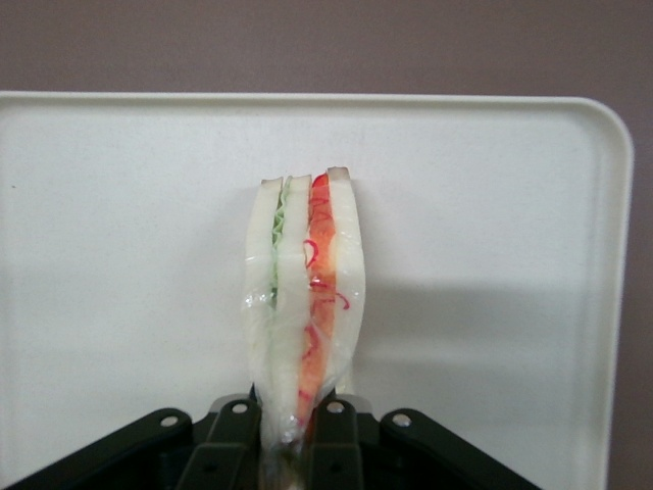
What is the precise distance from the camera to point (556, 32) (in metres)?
0.223

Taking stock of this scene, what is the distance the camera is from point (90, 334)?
0.243 m

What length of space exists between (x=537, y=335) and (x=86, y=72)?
0.309m

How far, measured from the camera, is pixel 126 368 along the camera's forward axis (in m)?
0.245

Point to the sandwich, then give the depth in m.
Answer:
(304, 305), 0.138 m

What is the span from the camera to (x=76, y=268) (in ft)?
0.787

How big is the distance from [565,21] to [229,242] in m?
0.230

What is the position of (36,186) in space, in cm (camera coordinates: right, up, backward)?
(-17.6, 3.8, -23.6)

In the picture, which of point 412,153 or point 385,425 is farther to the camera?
point 412,153

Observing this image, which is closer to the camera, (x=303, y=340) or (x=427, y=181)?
(x=303, y=340)

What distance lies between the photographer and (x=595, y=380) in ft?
0.781

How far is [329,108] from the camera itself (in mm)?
228

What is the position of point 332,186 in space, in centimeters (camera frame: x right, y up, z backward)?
(0.1, 2.9, -17.7)

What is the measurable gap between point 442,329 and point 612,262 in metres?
0.108

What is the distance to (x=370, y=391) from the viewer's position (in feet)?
0.794

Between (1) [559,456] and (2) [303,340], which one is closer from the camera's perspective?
(2) [303,340]

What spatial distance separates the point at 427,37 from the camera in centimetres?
22.5

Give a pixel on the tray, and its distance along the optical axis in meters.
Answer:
(121,256), 0.239 meters

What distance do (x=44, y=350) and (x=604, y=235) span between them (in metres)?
0.347
